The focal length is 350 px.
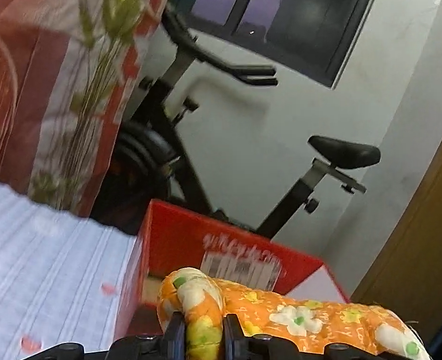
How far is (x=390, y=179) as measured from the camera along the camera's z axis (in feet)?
3.695

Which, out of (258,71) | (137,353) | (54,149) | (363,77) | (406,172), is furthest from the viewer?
(363,77)

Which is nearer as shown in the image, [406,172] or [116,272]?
[116,272]

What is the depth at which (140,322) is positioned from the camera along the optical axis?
29.3 cm

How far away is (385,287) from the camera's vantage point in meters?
0.849

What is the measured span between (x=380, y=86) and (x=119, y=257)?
1.229m

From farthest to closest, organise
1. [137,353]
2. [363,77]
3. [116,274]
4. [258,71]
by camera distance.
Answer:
1. [363,77]
2. [258,71]
3. [116,274]
4. [137,353]

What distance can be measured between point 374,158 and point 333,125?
0.375 m

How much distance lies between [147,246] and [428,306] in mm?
852

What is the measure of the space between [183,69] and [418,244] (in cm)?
90.1

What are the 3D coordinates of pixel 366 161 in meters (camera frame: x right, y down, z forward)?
(0.449, -0.068, 1.032)

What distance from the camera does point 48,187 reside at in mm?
843

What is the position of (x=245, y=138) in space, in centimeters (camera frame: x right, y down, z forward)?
(10.1, -17.0, 143.7)

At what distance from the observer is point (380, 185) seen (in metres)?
1.187

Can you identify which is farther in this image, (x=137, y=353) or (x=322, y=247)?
(x=322, y=247)

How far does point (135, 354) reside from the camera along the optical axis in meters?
0.084

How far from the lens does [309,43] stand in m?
1.428

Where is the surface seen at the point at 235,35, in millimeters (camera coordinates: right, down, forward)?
(69, -646, 1484)

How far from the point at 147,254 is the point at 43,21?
1.627 ft

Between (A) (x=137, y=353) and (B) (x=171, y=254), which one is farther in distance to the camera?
(B) (x=171, y=254)

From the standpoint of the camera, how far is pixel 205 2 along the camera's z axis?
4.958ft

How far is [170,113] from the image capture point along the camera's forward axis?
1.215 m

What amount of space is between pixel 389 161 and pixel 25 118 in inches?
45.41
